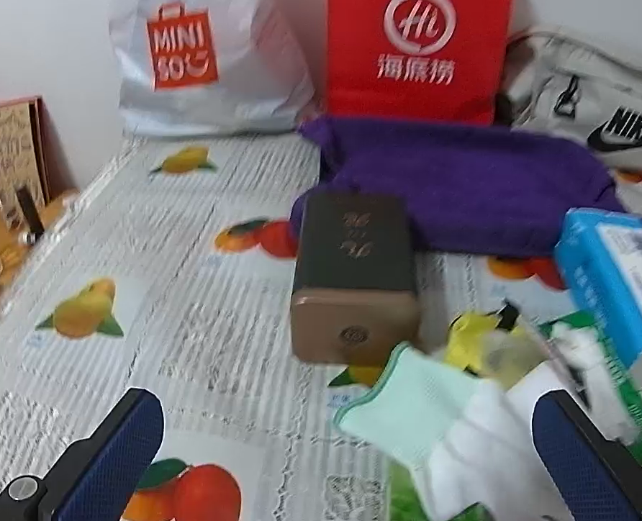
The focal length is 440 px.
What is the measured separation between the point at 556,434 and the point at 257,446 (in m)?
0.20

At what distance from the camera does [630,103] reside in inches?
18.57

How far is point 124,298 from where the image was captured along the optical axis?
33.7 cm

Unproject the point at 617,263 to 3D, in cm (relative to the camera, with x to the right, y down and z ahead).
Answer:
(23.2, 0.1, 29.2)

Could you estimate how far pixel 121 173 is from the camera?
48.8cm

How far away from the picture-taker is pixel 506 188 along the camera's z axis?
468mm

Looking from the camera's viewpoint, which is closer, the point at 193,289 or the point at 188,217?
the point at 193,289

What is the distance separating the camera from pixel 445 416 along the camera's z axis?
22.0cm

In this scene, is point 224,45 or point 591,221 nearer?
point 591,221

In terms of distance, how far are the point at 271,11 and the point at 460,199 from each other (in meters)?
0.30

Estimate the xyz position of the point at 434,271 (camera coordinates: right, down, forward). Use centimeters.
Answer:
(9.7, 1.0, 37.0)

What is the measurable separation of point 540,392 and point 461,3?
45.7 cm

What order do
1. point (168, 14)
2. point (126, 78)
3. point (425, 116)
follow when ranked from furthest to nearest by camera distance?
point (425, 116) > point (126, 78) > point (168, 14)

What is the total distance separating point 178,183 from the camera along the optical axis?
0.47 meters

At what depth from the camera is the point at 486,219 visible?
0.36 metres

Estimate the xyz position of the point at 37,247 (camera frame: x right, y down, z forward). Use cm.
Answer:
(-29.3, -1.4, 39.0)

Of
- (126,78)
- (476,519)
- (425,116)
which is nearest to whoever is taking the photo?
(476,519)

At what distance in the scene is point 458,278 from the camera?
0.36 metres

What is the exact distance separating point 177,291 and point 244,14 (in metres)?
0.30

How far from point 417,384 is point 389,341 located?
0.04 metres

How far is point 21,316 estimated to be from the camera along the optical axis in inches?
12.49

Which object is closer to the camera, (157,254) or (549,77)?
(157,254)

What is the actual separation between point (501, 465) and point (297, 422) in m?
0.12
